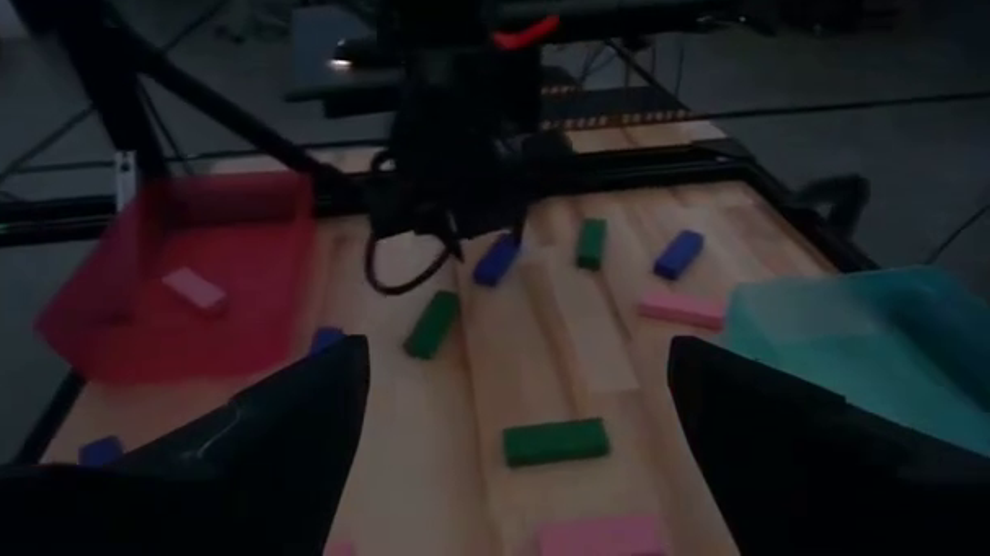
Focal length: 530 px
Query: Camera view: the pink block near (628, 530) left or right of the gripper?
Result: right
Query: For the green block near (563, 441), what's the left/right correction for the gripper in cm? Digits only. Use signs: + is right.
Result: +5.4
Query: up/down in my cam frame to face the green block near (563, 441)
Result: down
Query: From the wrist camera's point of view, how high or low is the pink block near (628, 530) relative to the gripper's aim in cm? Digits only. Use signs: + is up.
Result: -22.5
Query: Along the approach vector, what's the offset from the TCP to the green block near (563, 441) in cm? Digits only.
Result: 21.6
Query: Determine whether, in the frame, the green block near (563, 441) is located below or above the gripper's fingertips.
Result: below
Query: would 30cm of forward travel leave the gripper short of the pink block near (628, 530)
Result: nope
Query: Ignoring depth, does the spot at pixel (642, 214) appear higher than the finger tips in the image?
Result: yep
